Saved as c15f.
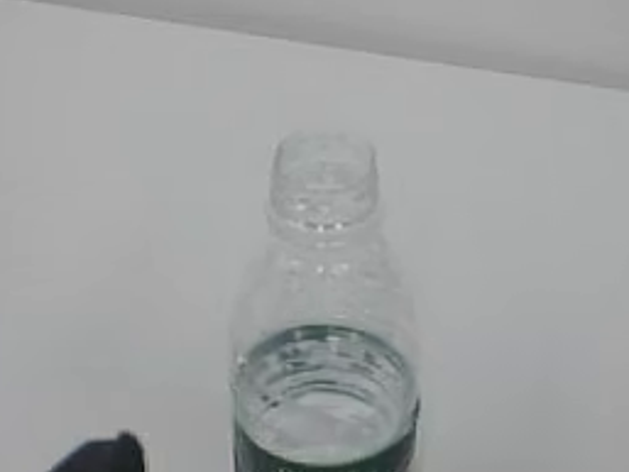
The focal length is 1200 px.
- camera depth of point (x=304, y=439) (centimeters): 36.7
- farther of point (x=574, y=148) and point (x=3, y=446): point (x=574, y=148)
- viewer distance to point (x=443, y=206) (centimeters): 57.1
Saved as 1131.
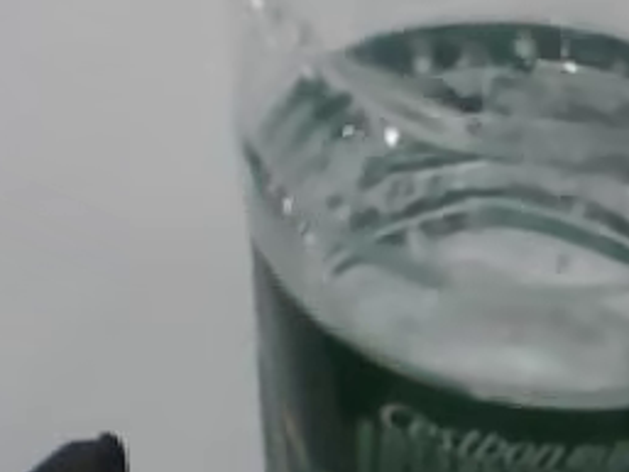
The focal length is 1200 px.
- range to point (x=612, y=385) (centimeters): 10.1
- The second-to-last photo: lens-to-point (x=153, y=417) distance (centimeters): 48.2
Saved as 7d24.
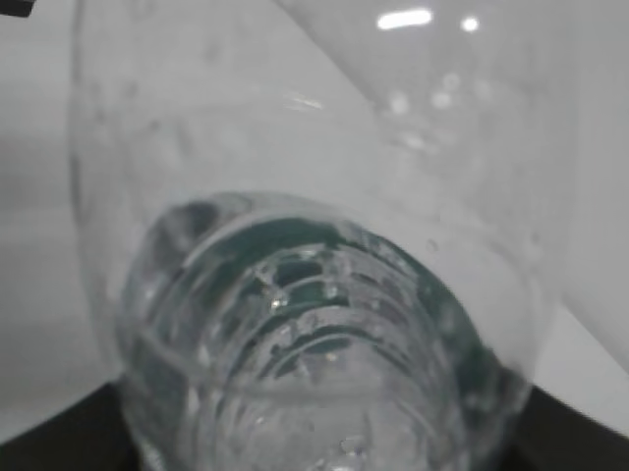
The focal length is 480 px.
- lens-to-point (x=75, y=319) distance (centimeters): 18.7
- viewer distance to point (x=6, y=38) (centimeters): 28.4
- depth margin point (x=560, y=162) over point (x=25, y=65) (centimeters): 11.0
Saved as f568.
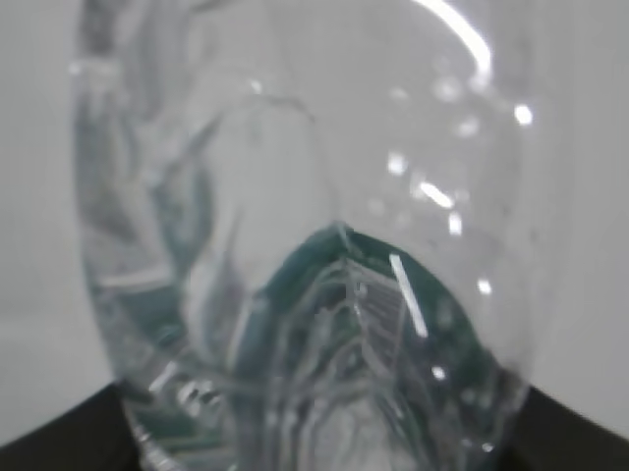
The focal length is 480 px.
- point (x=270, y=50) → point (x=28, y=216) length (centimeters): 15.8
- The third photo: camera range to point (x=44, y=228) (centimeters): 20.8
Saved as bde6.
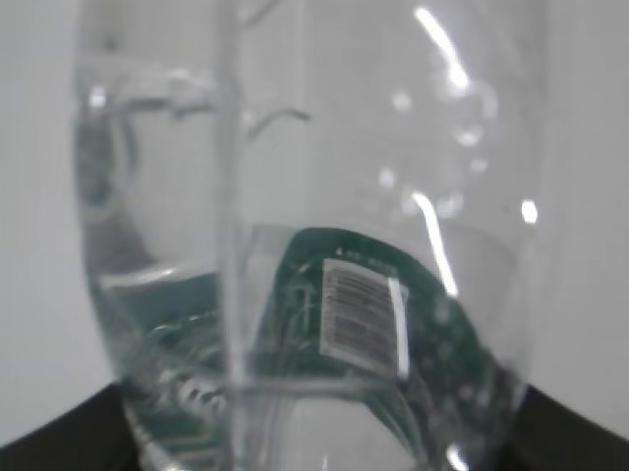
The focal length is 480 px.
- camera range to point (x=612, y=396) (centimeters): 27.7
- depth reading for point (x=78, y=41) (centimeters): 32.9
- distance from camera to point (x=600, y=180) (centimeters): 28.8
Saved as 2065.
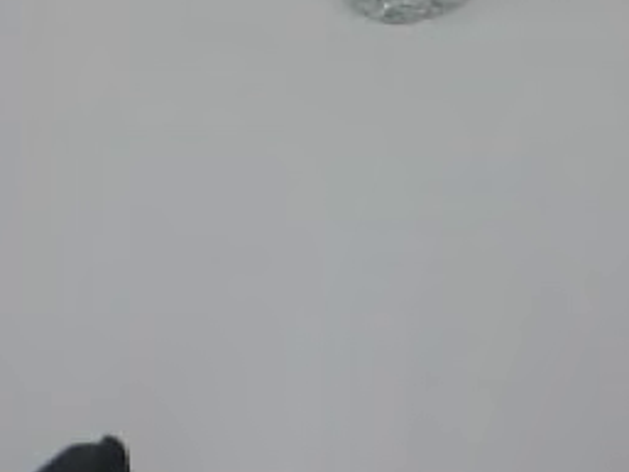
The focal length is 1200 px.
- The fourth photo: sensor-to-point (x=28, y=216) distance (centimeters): 19.9
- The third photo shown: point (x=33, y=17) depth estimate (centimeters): 31.2
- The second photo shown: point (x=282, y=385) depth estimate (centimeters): 11.9
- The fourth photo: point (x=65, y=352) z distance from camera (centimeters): 20.8
